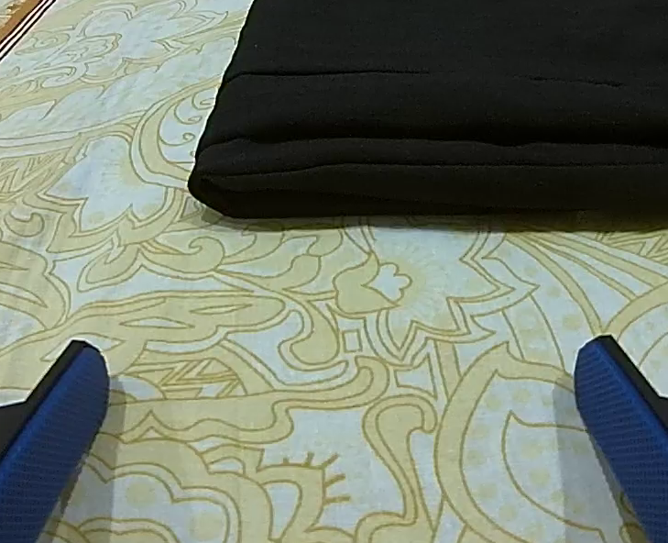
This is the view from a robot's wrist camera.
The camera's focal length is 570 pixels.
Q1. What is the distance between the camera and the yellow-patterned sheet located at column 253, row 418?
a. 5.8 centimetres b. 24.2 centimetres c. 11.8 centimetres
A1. c. 11.8 centimetres

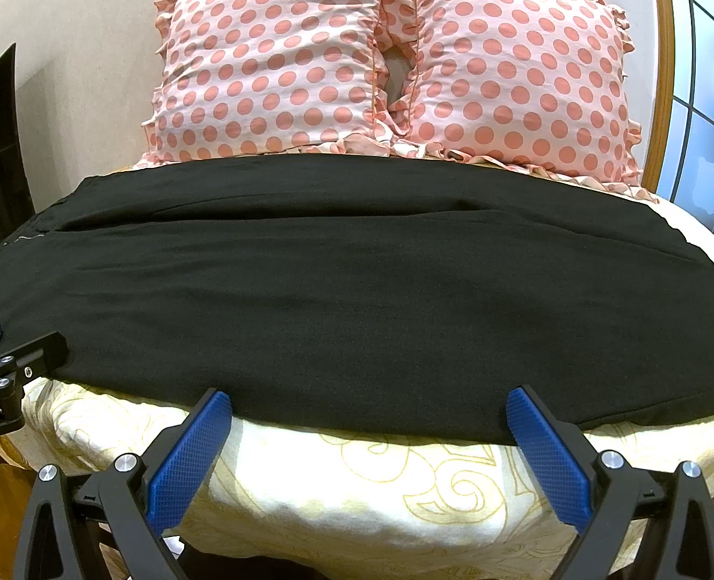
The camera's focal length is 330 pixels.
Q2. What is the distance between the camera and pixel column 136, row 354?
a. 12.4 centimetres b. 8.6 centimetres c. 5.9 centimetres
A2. a. 12.4 centimetres

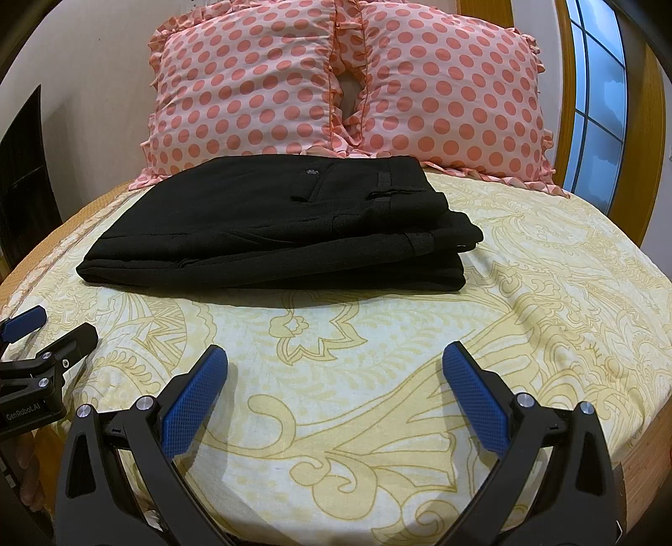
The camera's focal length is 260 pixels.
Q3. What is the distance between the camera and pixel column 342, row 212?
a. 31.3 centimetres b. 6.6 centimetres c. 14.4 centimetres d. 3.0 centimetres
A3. c. 14.4 centimetres

